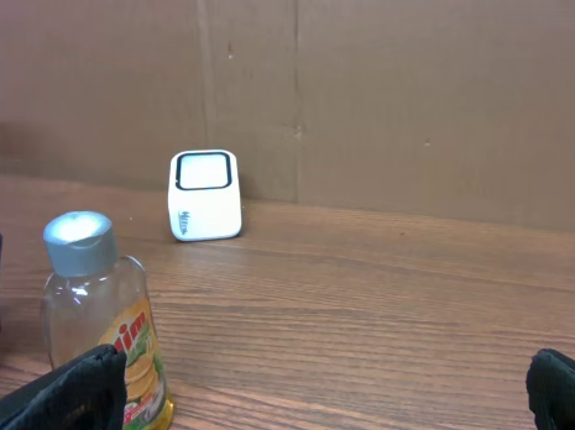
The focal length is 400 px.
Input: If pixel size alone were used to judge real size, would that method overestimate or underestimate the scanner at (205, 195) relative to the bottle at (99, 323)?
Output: underestimate
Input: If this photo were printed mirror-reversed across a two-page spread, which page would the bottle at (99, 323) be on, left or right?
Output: right
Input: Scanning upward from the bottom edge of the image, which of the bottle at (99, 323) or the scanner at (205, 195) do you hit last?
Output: the scanner
